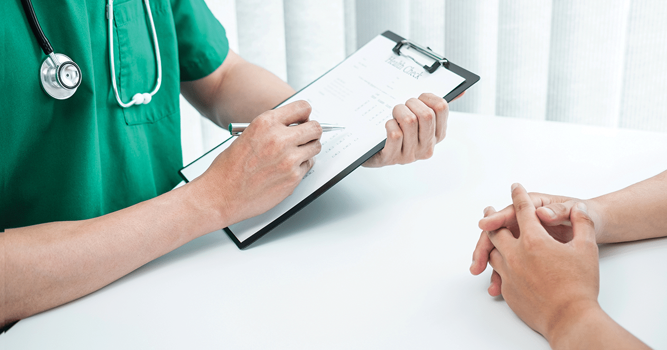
**To grasp the stethoscope chest piece, what opening width is needed?**
0.042 m.

**Along whichever side is longest, how long is the pen?**
0.129 m.

**What's the spatial distance between the clipboard metal clip at (x=422, y=52) and the pen at (x=243, y=125)?**
0.225 m.

